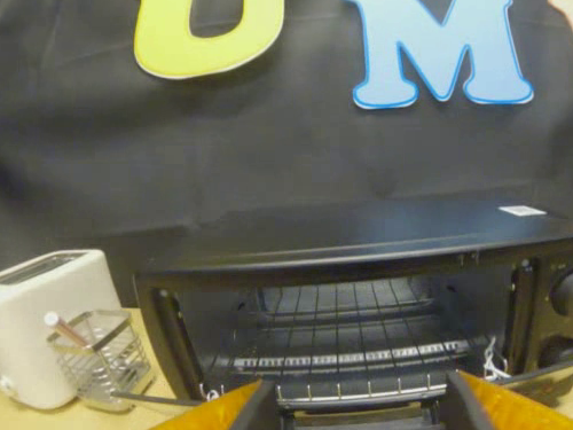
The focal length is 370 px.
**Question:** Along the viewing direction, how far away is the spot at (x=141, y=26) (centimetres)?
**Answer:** ~63.3 centimetres

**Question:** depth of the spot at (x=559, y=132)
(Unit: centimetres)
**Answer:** ~55.7 centimetres

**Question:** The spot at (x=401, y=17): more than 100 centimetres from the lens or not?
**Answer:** nope

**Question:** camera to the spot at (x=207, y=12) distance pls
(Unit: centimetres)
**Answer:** ~62.7 centimetres

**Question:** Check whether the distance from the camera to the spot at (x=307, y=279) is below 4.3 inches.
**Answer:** nope

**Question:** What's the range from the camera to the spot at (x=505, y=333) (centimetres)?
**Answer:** ~23.5 centimetres

